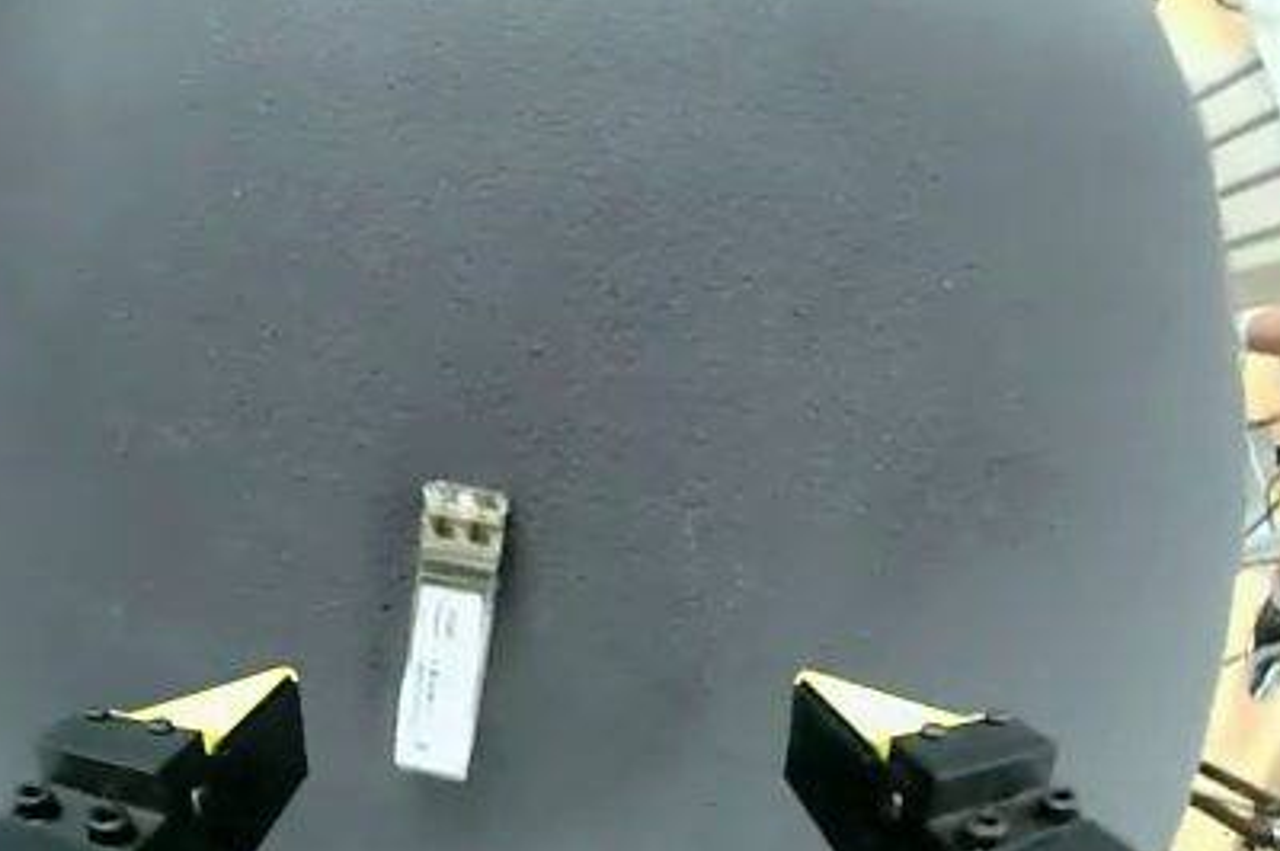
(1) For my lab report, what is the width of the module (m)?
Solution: 0.014 metres
